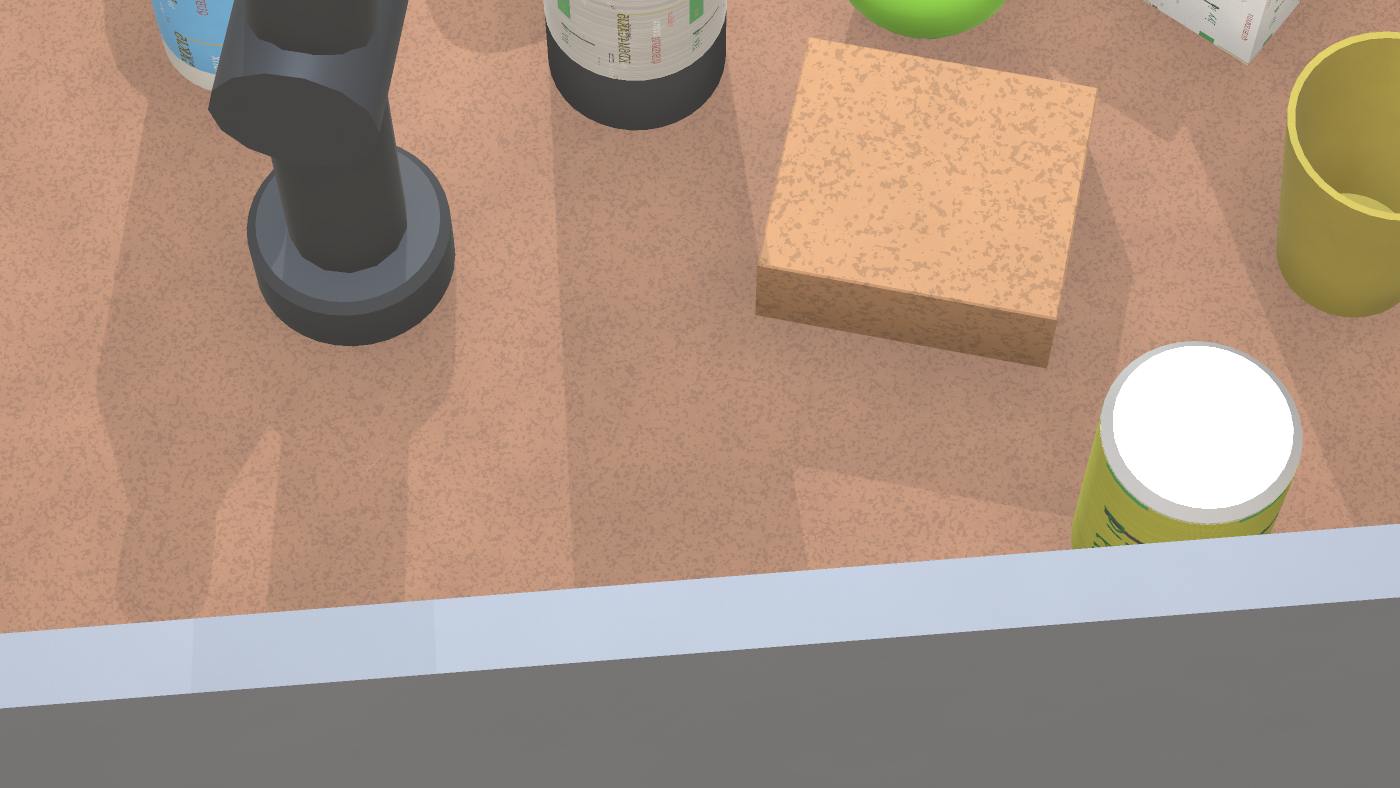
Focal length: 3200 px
How far is the spot at pixel <1212, 7> away from the can @ <1188, 450>? Measure in meters. Leave out the unit.
0.26

What's farther from the viewpoint: the box @ <926, 202> or the spot at pixel <509, 752>?
box @ <926, 202>

I want to know how far the spot at pixel <569, 26> is from the camera. Measure in meters. Leave out the unit.
1.30

Based on this photo, what's the distance between the box @ <926, 202> and the spot at pixel <634, 22>? Measure in meters. Leave out the unit.
0.14

